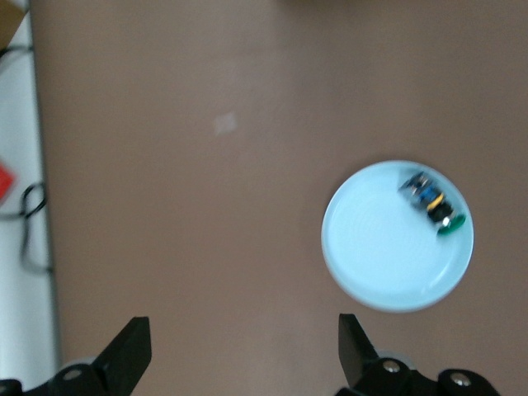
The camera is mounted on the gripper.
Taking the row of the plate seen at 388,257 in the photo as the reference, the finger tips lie below it.
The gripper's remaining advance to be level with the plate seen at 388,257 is 25.0 cm.
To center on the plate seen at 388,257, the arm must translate right.
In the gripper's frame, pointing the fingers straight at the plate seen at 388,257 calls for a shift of 16.9 cm to the right and 3.3 cm down.
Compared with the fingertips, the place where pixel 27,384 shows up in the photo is lower.
